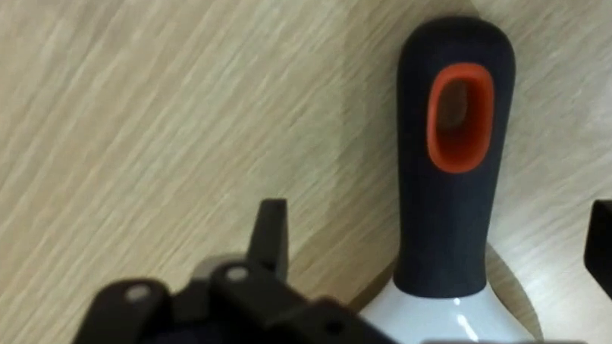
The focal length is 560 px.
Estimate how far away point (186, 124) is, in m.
0.204
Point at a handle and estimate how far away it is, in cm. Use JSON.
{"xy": [456, 51], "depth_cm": 16.8}
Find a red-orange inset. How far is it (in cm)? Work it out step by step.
Pixel: (456, 144)
Opposite edges: (456, 172), (463, 63)
Size in the image = √((463 − 456)² + (172 − 63)²) = 109 px
Actual size ≈ 3.6 cm
Depth = focal length × actual size / size in the image = 560 × 3.6 / 109 = 18.5 cm
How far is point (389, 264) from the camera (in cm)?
24.4
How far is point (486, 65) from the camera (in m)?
0.169
